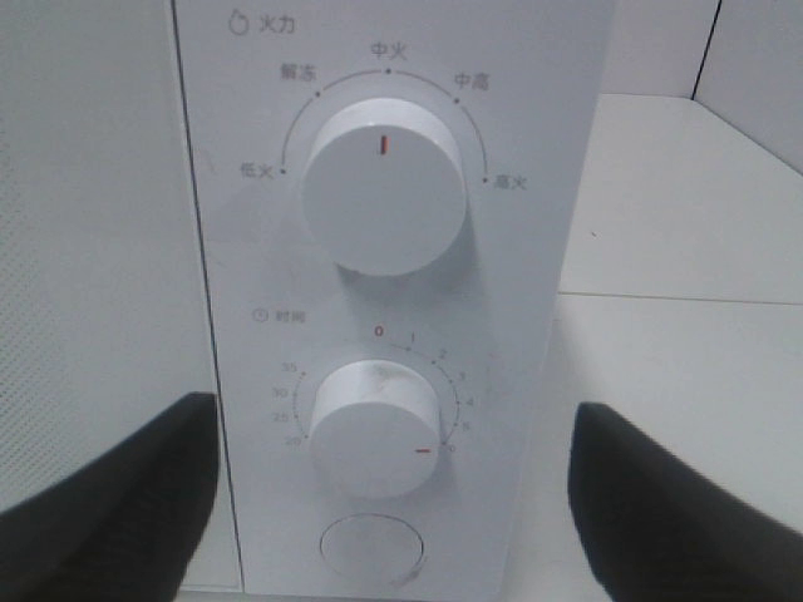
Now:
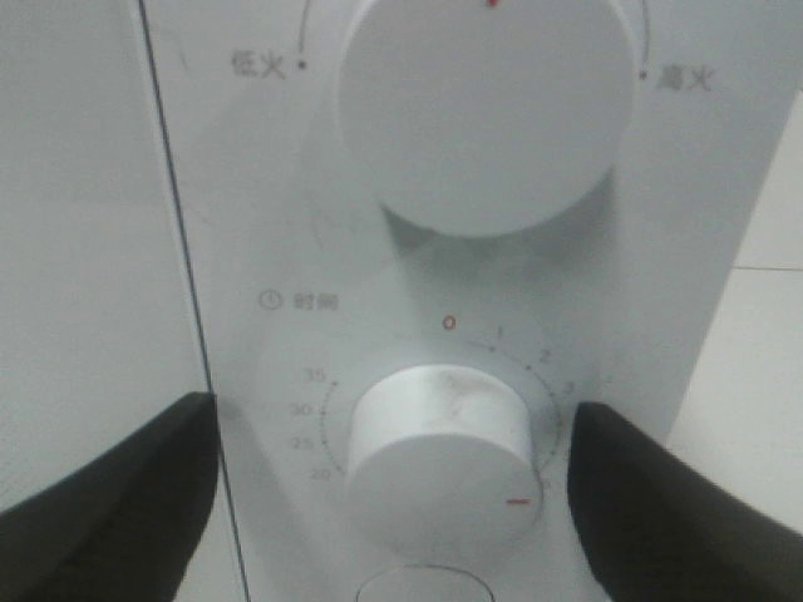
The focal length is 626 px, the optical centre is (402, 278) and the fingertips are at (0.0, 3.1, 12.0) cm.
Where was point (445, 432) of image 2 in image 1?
[372, 401]
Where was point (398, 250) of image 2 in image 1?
[343, 282]
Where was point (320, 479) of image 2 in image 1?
[293, 445]
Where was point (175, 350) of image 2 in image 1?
[195, 350]
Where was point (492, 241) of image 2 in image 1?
[402, 278]
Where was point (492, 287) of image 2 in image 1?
[405, 308]
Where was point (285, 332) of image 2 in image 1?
[270, 338]
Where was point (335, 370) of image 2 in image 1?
[304, 364]
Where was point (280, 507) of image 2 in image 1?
[264, 468]
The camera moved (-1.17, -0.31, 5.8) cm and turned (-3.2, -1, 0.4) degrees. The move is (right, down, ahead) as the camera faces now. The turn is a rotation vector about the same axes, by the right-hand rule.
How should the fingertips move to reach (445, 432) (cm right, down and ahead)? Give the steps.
Match in image 1: (372, 401)
Lens distortion: small
Without the rotation = (372, 401) rotated by (3.2, 1, -0.4) degrees = (384, 365)
Parallax in y = 365 − 432 = -67 px
Pixels from centre = 365 − 278 = 87 px
Depth = (focal length × move down − pixels from centre × move ahead) / parallax = (626 × (-0.31) − 87 × 5.8) / (-67) = (-194.06 − 504.6) / (-67) = -698.66 / (-67) = 10.4 cm
Right of the camera = (x − centre x) × depth / focal length = (445 − 402) × 10.4 / 626 = 0.7 cm
Down from the camera = (y − centre y) × depth / focal length = (432 − 278) × 10.4 / 626 = 2.6 cm
From the fingertips = (right, down, depth) − fingertips = (0.7, 2.6, 10.4) − (0.0, 3.1, 12.0) = (0.7, -0.5, -1.6) cm
Is that point where the fingertips would close? maybe
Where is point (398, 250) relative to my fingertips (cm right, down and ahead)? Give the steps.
Match in image 1: (343, 282)
Lens distortion: small
Without the rotation = (343, 282) rotated by (3.2, 1, -0.4) degrees = (354, 247)
Parallax in x = 354 − 398 = -44 px
Pixels from centre = 354 − 402 = -48 px
Depth = (focal length × move right − pixels from centre × move ahead) / parallax = (626 × (-1.17) − (-48) × 5.8) / (-44) = (-732.42 − (-278.4)) / (-44) = -454.02 / (-44) = 10.3 cm
Right of the camera = (x − centre x) × depth / focal length = (398 − 402) × 10.3 / 626 = -0.1 cm
Down from the camera = (y − centre y) × depth / focal length = (250 − 278) × 10.3 / 626 = -0.5 cm
From the fingertips = (right, down, depth) − fingertips = (-0.1, -0.5, 10.3) − (0.0, 3.1, 12.0) = (-0.1, -3.6, -1.7) cm
Is that point where the fingertips would close? no
